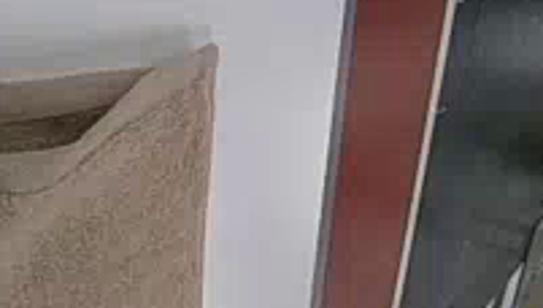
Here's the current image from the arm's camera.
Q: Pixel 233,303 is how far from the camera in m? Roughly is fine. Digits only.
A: 0.38
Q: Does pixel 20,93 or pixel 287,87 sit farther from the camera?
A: pixel 287,87
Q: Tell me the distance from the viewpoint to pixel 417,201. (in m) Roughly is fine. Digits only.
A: 3.19
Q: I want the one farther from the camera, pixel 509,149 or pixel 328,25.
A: pixel 509,149
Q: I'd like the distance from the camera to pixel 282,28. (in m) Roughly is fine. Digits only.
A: 0.35
